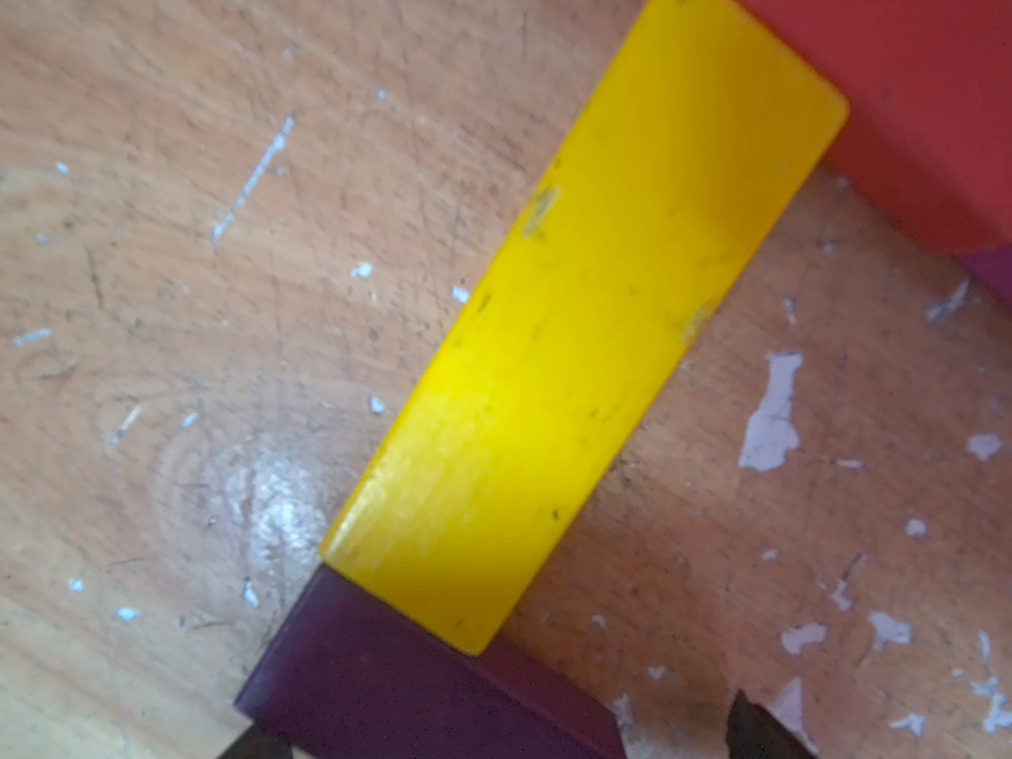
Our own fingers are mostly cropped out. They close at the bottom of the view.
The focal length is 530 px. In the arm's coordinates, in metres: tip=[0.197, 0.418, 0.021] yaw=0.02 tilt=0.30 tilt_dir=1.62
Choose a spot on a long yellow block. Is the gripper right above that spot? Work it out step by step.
Long yellow block: at (579, 336)
Going straight down, the gripper lands at: (515, 740)
Gap right in the image ≈ 0.009 m
Gap up in the image ≈ 0.067 m
Image right, in the arm's axes = (cos(yaw), sin(yaw)) = (cos(0.02), sin(0.02)) = (1.000, 0.020)
Image up, in the arm's axes = (-sin(yaw), cos(yaw)) = (-0.020, 1.000)
Move = gap right × image right + gap up × image up = 0.009 × (1.000, 0.020) + 0.067 × (-0.020, 1.000) = (0.008, 0.067) m
New position = tip + move = (0.197, 0.418) + (0.008, 0.067) = (0.205, 0.485) m
Length of the move = √(0.008² + 0.067²) = 0.067 m
Lined up (within 0.02 m)? 0.067 ≥ 0.02, so no
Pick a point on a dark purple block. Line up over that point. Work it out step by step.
Dark purple block: at (427, 751)
Going straight down, the gripper lands at: (515, 740)
Gap right in the image ≈ -0.014 m
Gap up in the image ≈ 0.004 m
Image right, in the arm's axes = (cos(yaw), sin(yaw)) = (cos(0.02), sin(0.02)) = (1.000, 0.020)
Image up, in the arm's axes = (-sin(yaw), cos(yaw)) = (-0.020, 1.000)
Move = gap right × image right + gap up × image up = -0.014 × (1.000, 0.020) + 0.004 × (-0.020, 1.000) = (-0.014, 0.004) m
New position = tip + move = (0.197, 0.418) + (-0.014, 0.004) = (0.183, 0.422) m
Length of the move = √((-0.014)² + 0.004²) = 0.015 m
Already lined up (within 0.02 m)? 0.015 < 0.02, so yes
